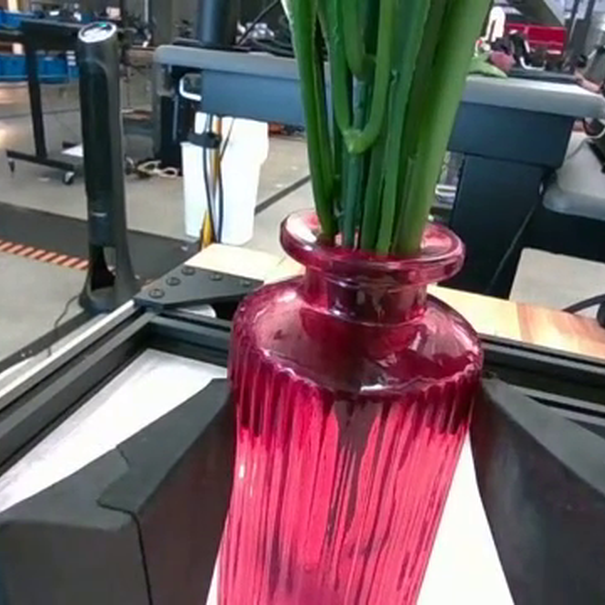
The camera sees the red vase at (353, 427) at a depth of 9.6 cm.
